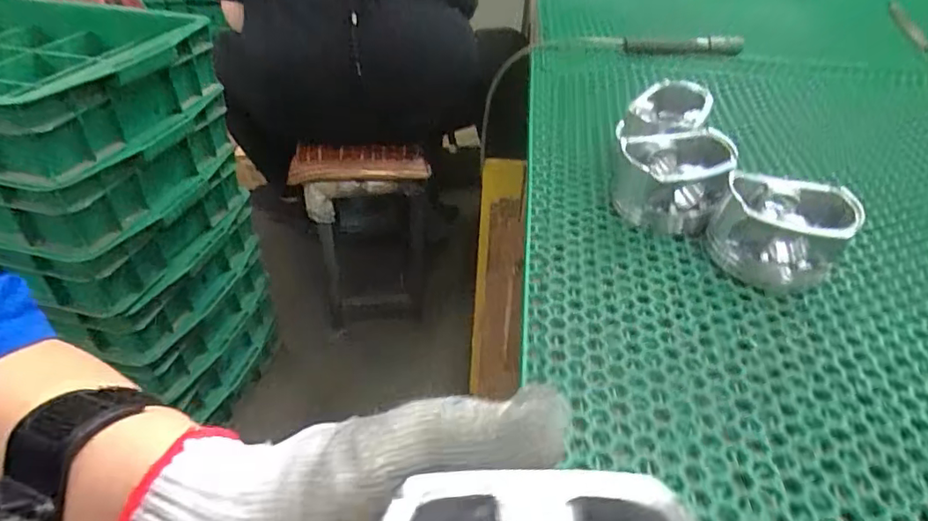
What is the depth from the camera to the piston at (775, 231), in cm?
35.5
